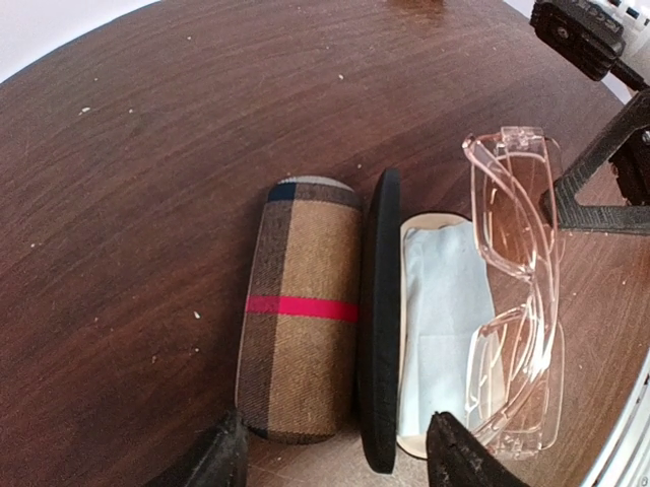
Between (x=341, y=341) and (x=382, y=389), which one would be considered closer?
(x=382, y=389)

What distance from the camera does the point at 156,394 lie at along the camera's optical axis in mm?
174

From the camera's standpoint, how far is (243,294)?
0.679 ft

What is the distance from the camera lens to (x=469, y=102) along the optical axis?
0.319 m

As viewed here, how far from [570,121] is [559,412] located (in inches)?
14.12

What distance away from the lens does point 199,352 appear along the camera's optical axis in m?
0.189

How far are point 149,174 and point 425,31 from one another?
0.373 m

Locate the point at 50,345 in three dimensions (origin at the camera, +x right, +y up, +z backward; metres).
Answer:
(-0.190, -0.061, -0.170)

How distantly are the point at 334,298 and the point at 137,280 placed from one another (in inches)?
5.17

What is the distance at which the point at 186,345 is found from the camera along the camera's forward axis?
0.620 feet

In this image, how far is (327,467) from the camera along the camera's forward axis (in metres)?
0.173

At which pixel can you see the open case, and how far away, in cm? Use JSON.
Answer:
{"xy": [378, 325], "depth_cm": 14.2}

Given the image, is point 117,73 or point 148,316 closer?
point 148,316

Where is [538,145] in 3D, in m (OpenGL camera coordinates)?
(0.090, 0.047, -0.126)

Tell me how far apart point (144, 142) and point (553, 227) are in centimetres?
28.4

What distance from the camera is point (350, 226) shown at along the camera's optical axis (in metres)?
0.195

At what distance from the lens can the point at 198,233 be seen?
21.8 centimetres

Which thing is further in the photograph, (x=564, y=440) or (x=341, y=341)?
(x=564, y=440)
